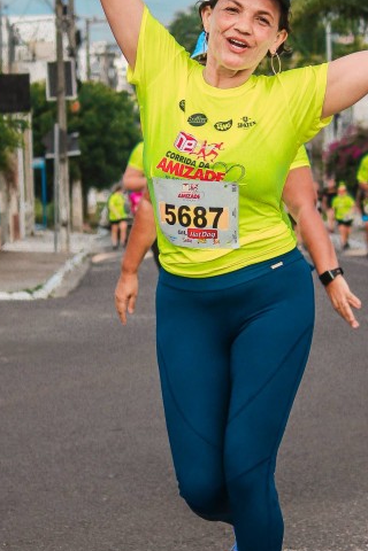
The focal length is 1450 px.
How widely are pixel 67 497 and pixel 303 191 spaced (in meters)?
2.57

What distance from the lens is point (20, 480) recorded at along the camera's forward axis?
6.94m

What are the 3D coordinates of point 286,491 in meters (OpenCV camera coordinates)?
(0.46, 0.97, 6.50)

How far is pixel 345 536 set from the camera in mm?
5602

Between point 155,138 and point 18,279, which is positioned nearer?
point 155,138

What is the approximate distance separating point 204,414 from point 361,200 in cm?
1775

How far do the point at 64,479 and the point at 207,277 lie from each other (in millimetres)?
3090

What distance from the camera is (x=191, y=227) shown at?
405 cm

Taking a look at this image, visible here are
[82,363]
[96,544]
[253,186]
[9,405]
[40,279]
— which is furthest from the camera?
[40,279]

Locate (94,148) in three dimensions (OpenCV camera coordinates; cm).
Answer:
(-433, -617, 7016)

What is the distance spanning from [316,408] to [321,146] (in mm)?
56214

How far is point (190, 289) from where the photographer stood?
4.10 meters

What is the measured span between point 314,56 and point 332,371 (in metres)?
52.4

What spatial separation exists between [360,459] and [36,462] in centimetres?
165

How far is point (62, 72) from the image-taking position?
37424 millimetres

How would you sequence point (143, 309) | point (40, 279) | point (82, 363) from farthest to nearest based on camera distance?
point (40, 279)
point (143, 309)
point (82, 363)

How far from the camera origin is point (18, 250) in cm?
3986

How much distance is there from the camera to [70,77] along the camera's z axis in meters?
38.7

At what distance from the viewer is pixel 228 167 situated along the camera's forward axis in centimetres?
400

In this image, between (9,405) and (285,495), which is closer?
(285,495)

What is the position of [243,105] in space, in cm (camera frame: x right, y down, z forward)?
(16, -47, 401)

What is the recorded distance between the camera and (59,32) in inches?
1594

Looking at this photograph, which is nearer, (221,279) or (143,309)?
(221,279)
